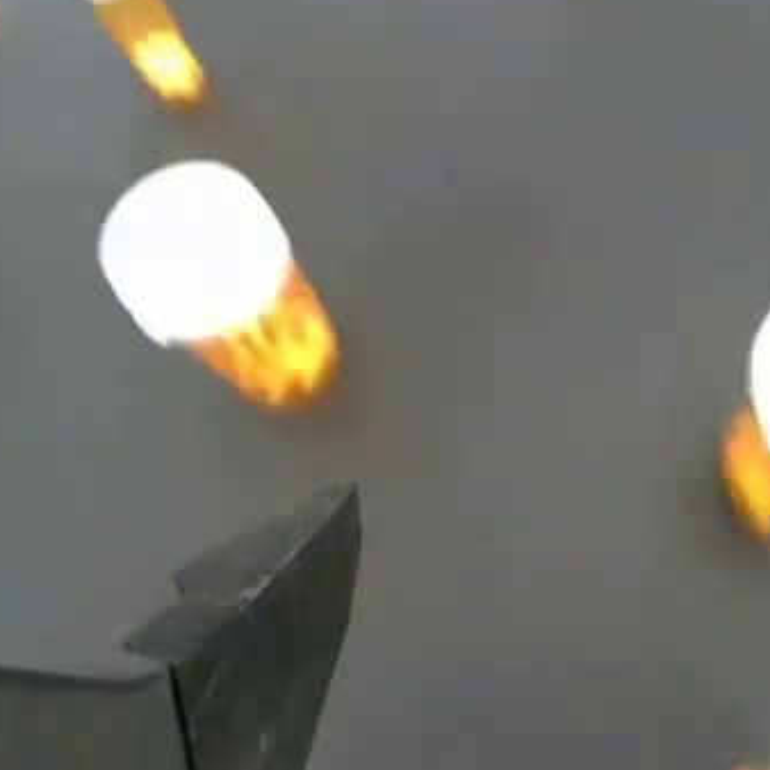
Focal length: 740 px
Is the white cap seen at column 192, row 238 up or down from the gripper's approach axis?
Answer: up
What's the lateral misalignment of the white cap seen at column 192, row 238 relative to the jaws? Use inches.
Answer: 3.7 in to the left
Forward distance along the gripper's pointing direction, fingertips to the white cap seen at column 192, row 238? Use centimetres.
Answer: 10.6 cm
